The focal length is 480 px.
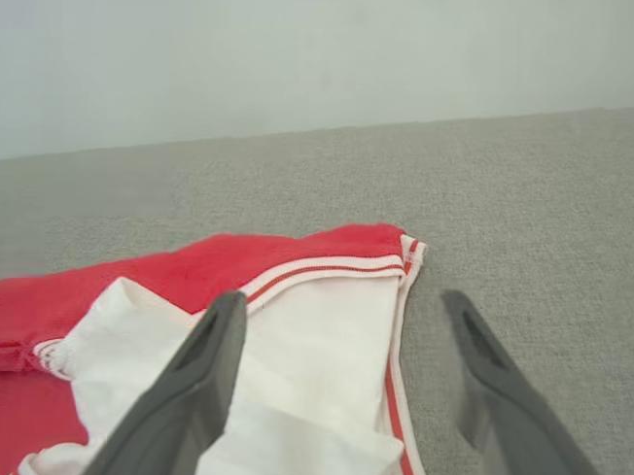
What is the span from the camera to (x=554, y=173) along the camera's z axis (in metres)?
0.301

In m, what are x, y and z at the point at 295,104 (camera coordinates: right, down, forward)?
(-0.026, -0.166, 0.603)

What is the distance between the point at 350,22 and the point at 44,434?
0.491 meters

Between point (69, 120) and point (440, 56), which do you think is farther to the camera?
point (69, 120)

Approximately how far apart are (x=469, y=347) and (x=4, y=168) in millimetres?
508

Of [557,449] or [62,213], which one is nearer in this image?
[557,449]

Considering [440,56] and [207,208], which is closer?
[207,208]

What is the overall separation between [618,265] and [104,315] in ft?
0.754

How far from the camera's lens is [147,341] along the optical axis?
0.180 meters

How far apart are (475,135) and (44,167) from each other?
0.379 meters

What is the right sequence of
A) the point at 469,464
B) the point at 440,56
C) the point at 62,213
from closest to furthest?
the point at 469,464 → the point at 62,213 → the point at 440,56

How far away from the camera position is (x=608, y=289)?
210 mm

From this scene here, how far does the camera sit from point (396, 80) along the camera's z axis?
56.5 cm

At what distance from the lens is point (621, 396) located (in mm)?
169

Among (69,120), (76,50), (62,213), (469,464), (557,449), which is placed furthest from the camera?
(69,120)

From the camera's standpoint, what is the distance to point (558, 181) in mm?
292

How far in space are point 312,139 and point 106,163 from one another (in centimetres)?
18.0

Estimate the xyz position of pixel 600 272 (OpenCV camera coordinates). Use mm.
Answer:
(137, 17, 220)

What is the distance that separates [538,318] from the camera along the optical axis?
20.3cm

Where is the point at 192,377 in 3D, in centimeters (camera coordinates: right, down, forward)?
(-2.1, 2.4, 8.2)

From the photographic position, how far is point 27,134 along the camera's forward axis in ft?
2.267

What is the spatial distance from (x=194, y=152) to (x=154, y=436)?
37.8 cm

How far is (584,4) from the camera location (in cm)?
48.6
